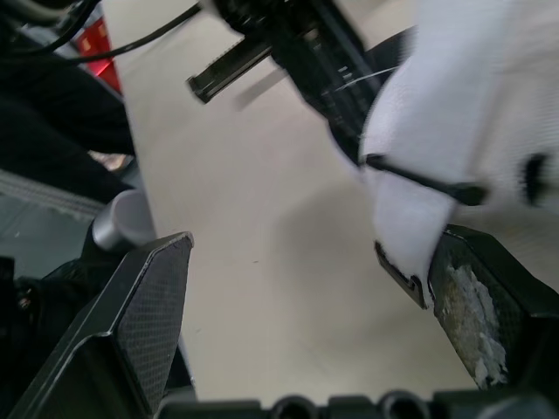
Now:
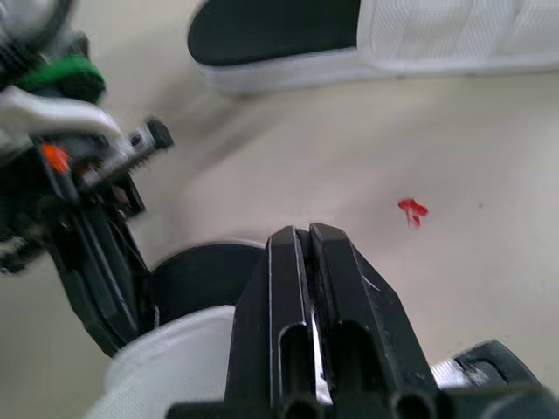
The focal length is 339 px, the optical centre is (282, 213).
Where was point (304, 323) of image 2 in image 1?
on the gripper
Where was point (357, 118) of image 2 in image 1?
out of view
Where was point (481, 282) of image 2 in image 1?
out of view
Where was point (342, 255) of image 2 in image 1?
on the gripper
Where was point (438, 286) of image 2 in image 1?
out of view
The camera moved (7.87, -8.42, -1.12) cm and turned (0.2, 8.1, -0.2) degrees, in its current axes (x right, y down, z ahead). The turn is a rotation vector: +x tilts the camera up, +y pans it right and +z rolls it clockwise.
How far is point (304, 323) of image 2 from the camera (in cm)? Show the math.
Match in image 1: it moves with the camera, so can't triangulate
Estimated depth ≈ 6.2 cm
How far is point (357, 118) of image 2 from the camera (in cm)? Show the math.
Match in image 1: out of view, so can't triangulate
Estimated depth ≈ 17.6 cm
